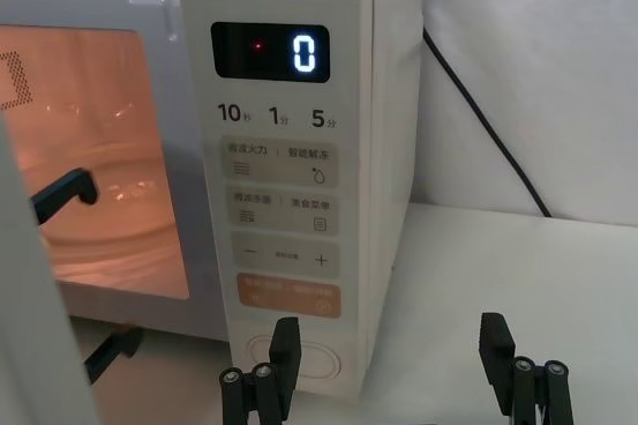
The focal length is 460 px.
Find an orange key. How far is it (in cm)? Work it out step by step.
Location: (290, 295)
Edge pixels: (237, 288), (340, 303)
Size in the image = sqrt((340 - 237)**2 + (303 - 288)**2) = 104 px
Real size ~ 5.9 cm
Depth = focal length * real size / size in the image = 460 * 5.9 / 104 = 26.1 cm
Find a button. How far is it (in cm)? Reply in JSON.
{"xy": [314, 364], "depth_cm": 26.8}
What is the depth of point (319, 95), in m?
0.199
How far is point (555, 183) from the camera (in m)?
0.498
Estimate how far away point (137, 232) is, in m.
0.371
